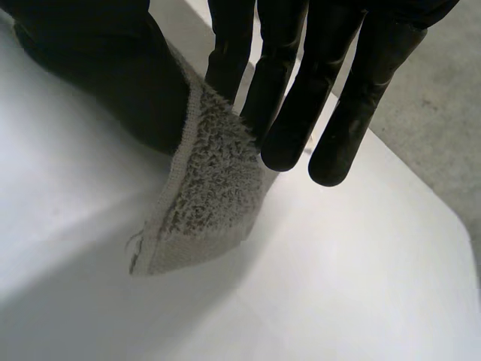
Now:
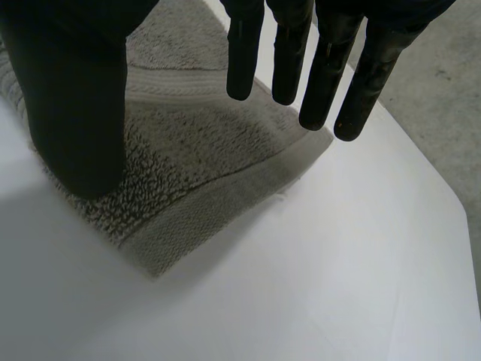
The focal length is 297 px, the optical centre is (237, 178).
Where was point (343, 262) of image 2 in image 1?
[349, 328]
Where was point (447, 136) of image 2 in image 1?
[441, 161]
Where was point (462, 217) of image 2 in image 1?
[466, 241]
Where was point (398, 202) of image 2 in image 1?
[399, 245]
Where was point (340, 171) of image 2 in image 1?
[339, 228]
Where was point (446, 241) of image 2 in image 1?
[451, 273]
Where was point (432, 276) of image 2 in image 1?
[439, 319]
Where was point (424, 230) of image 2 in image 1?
[427, 269]
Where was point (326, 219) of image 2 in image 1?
[329, 286]
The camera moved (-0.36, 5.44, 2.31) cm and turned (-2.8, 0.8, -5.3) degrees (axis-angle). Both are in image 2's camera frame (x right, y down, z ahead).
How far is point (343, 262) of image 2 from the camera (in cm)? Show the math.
Same point in image 1: (349, 328)
Lens distortion: small
Corrected for the turn = (349, 328) rotated by (2.8, -0.8, 5.3) degrees = (328, 319)
Parallax in y = 319 - 262 = 57 px
Pixels from centre = 319 - 178 = 141 px
Depth = (focal length * move down - pixels from centre * move ahead) / parallax = (297 * 5.44 - 141 * 2.31) / 57 = (1615.68 - 325.71) / 57 = 1289.97 / 57 = 22.6 cm
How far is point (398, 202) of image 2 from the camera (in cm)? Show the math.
Same point in image 1: (399, 245)
Lens distortion: small
Corrected for the turn = (399, 245) rotated by (2.8, -0.8, 5.3) degrees = (386, 244)
Parallax in y = 244 - 202 = 42 px
Pixels from centre = 244 - 178 = 66 px
Depth = (focal length * move down - pixels from centre * move ahead) / parallax = (297 * 5.44 - 66 * 2.31) / 42 = (1615.68 - 152.46) / 42 = 1463.22 / 42 = 34.8 cm
